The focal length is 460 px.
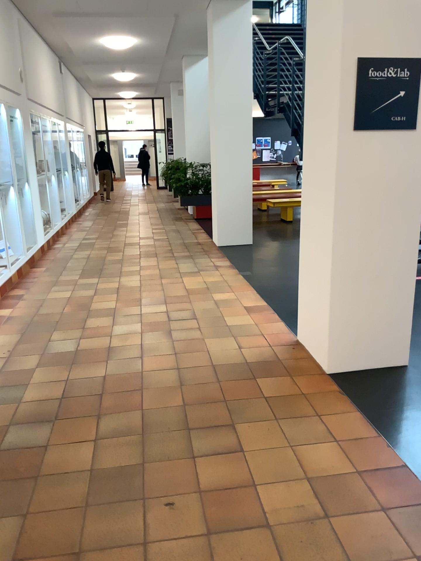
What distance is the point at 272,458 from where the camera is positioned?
2.31m

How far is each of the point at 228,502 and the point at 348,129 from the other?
2.15m

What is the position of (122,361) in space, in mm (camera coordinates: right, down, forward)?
(-642, 646, 3436)

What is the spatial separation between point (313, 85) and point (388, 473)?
2.28 meters

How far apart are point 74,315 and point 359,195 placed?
114 inches

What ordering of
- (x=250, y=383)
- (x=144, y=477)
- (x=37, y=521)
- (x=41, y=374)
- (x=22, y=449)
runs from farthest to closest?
1. (x=41, y=374)
2. (x=250, y=383)
3. (x=22, y=449)
4. (x=144, y=477)
5. (x=37, y=521)

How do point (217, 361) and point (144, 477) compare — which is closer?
point (144, 477)

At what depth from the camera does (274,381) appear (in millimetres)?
3096

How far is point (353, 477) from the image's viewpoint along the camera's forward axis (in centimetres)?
216

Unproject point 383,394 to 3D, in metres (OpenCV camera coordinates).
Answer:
(1.08, 0.74, 2.87)

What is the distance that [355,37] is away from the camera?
2.71 metres

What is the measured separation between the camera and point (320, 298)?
3273mm

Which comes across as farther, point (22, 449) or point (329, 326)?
point (329, 326)

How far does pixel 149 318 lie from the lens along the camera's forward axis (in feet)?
14.2

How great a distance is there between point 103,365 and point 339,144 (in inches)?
87.0

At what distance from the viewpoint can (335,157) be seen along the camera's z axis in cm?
286

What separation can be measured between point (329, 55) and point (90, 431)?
2618 millimetres

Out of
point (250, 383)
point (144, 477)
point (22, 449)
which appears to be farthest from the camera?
point (250, 383)

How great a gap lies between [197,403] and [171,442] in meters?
0.41

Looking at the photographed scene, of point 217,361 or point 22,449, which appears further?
point 217,361

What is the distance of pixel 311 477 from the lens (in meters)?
2.17

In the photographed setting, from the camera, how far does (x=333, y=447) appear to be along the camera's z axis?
239cm

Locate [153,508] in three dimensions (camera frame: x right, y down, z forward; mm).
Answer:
(-243, 1014, 2010)
